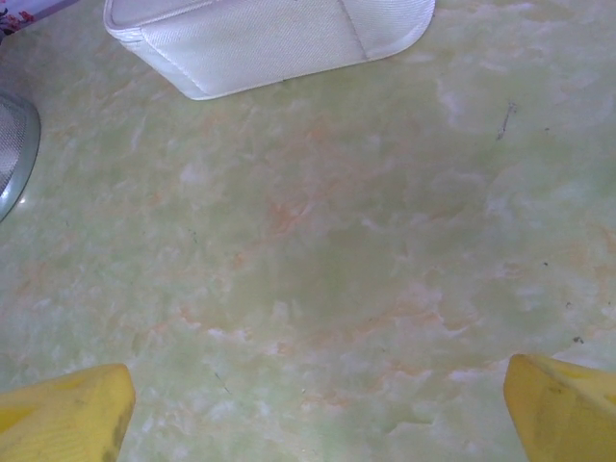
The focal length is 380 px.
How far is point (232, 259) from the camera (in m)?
0.30
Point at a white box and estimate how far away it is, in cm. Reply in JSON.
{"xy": [270, 33], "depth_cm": 26.6}
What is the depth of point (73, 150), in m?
0.44
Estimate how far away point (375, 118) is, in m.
0.28
